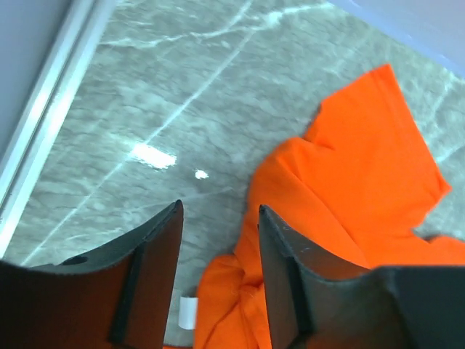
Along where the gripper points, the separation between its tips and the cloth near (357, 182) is 10 cm.
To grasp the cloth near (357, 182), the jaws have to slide right.
